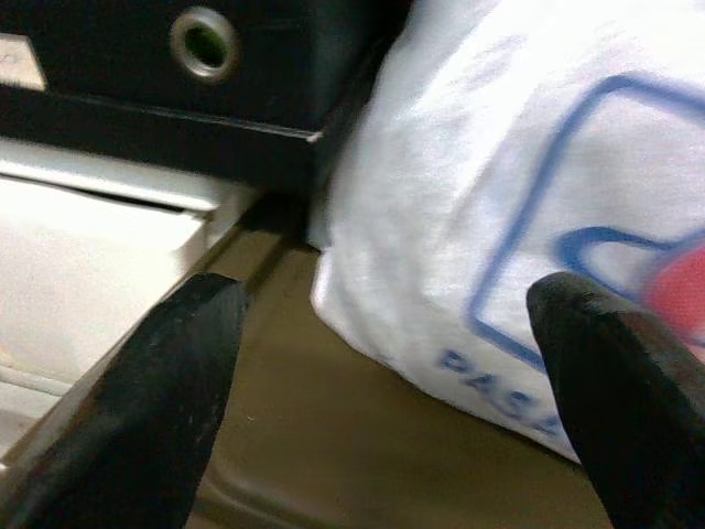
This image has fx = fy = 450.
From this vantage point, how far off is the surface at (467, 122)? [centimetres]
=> 15.4
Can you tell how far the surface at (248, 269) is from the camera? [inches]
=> 10.6
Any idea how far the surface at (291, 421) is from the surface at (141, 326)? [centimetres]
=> 13.3
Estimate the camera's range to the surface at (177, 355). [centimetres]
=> 6.7
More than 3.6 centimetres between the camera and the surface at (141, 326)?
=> yes
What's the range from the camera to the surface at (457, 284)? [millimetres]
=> 165
